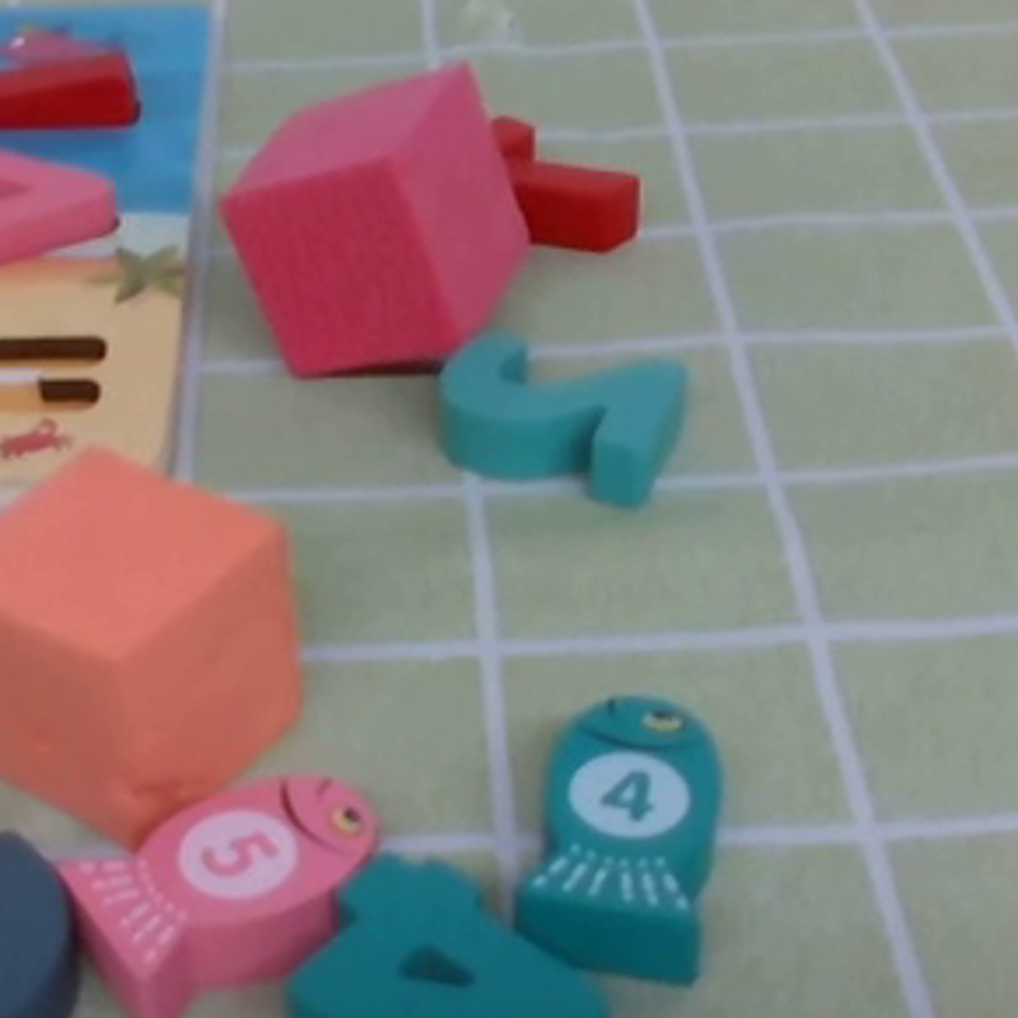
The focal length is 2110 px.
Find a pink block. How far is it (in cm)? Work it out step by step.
Position in the image: (372, 218)
Edge pixels: (332, 99), (423, 364)
Size in the image = sqrt((423 - 332)**2 + (364 - 99)**2) = 280 px
Physical size ~ 6.0 cm
Distance from the camera = focal length * physical size / size in the image = 2110 * 6.0 / 280 = 45.2 cm
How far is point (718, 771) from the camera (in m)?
0.346
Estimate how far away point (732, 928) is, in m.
0.333
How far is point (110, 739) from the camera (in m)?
0.334
